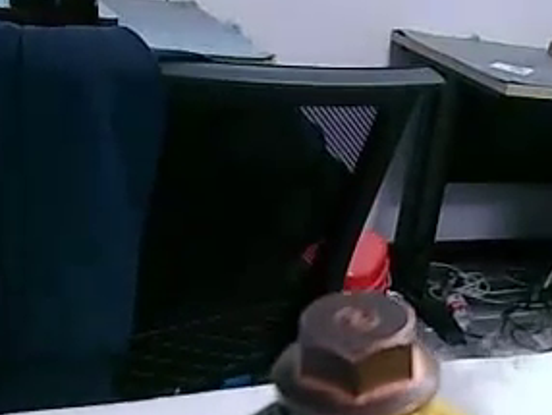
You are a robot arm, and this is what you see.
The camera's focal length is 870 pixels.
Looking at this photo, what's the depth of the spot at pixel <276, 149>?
Approx. 27.1 in.

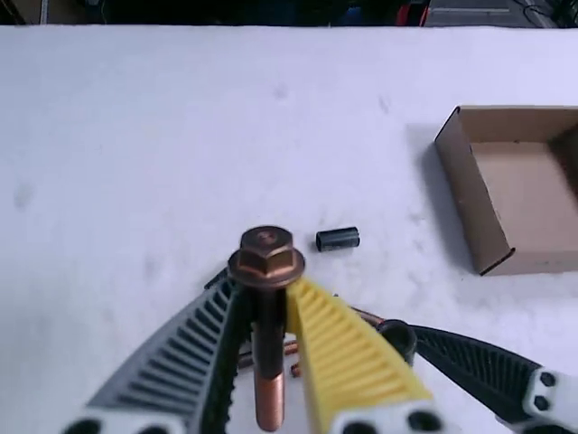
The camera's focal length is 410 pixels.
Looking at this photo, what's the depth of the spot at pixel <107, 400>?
Approx. 3.1 in.

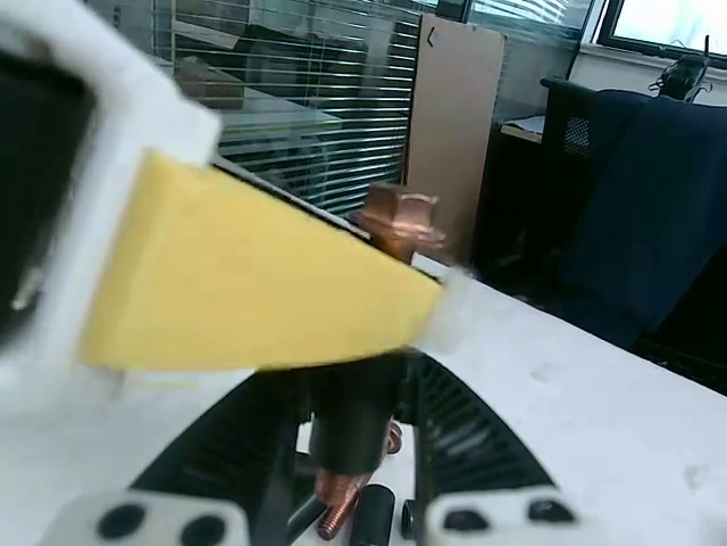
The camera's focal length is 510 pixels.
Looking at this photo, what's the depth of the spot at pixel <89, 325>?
Approx. 2.3 in.

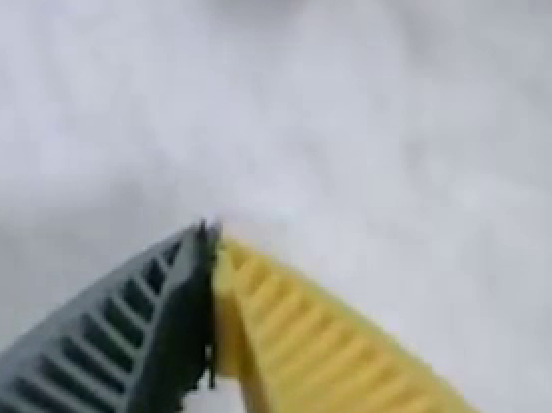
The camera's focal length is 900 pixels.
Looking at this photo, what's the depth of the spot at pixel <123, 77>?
Approx. 5.5 in.

